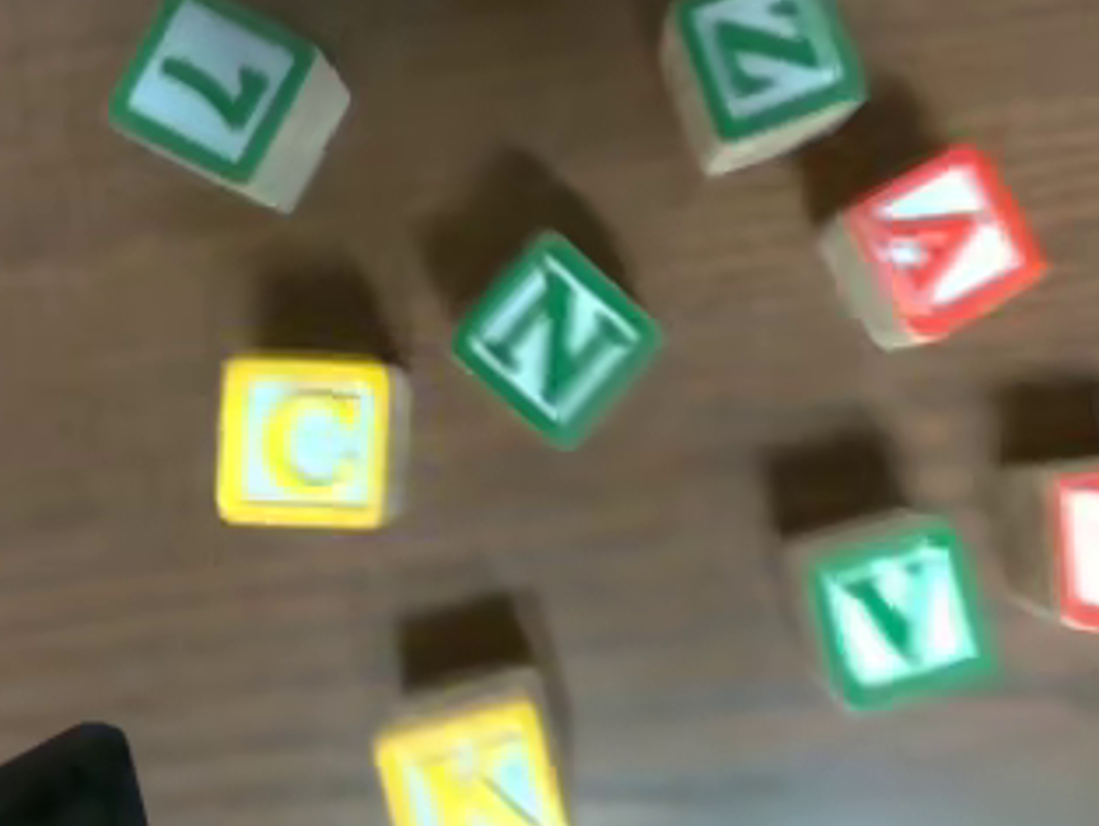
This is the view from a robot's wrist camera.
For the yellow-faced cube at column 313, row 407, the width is 3.2 centimetres.
